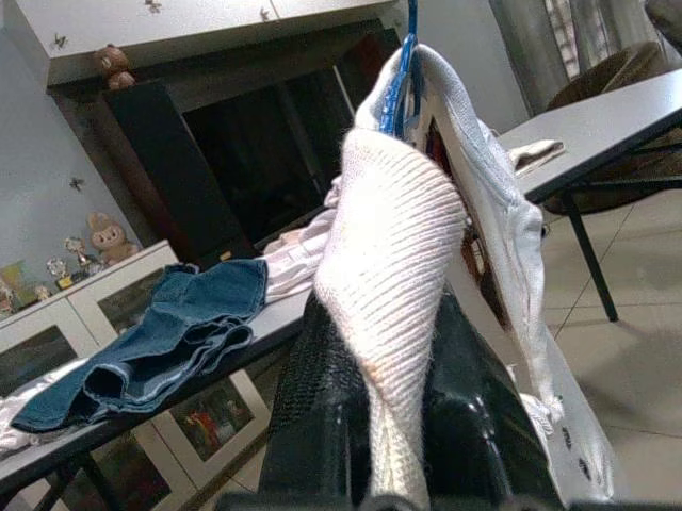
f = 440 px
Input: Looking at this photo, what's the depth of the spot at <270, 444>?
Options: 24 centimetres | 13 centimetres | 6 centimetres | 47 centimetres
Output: 6 centimetres
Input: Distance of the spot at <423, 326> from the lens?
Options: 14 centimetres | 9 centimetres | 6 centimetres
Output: 6 centimetres
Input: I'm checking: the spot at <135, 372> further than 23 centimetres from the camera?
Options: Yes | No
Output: Yes
